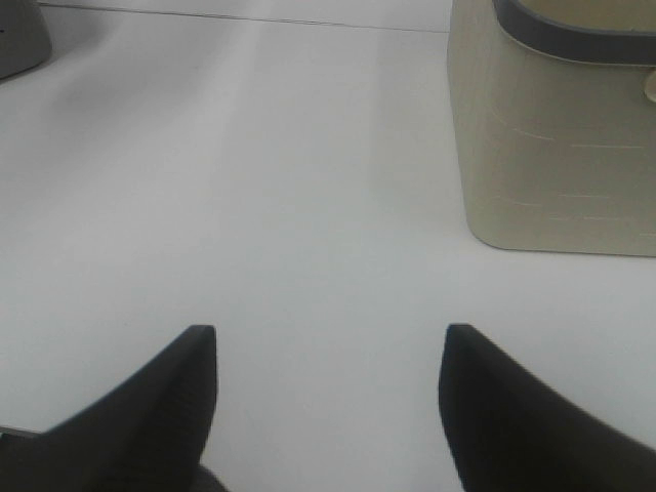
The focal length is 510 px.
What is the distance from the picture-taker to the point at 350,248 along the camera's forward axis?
1.476ft

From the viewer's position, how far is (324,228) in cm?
46.6

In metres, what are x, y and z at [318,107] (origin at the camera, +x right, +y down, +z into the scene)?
(-0.011, -0.137, 0.581)

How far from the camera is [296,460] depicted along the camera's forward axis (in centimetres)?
33.6

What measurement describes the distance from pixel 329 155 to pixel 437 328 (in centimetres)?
21.8

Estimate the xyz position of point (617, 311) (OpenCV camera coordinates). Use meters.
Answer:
(0.226, 0.065, 0.404)

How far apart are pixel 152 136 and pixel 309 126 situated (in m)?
0.167

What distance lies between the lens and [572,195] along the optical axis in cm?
38.0

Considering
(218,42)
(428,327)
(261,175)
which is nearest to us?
(428,327)

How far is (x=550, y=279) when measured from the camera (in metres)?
0.425

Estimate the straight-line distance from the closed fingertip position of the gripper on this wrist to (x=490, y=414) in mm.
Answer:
41

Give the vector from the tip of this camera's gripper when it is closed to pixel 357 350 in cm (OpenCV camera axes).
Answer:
(2.2, 6.0, 26.6)

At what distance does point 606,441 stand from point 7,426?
39.4cm

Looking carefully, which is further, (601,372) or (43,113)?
(43,113)

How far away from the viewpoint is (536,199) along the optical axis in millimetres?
388

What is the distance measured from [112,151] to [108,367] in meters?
0.247

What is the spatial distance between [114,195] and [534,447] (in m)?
0.485

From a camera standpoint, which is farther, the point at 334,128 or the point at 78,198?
the point at 334,128

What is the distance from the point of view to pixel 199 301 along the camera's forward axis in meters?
0.416

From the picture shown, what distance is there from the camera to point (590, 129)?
0.329m

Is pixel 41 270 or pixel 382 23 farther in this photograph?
pixel 382 23

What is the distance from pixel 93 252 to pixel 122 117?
0.190m

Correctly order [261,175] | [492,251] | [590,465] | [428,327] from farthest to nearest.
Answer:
[261,175]
[492,251]
[428,327]
[590,465]

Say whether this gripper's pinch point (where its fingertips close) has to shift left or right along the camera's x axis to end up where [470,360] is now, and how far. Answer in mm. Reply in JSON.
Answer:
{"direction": "right", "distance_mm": 28}

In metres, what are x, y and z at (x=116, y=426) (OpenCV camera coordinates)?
(-0.031, 0.029, 0.075)

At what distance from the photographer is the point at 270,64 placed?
0.639 meters

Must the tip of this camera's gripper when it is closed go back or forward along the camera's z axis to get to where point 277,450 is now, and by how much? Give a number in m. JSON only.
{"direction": "forward", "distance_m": 0.220}
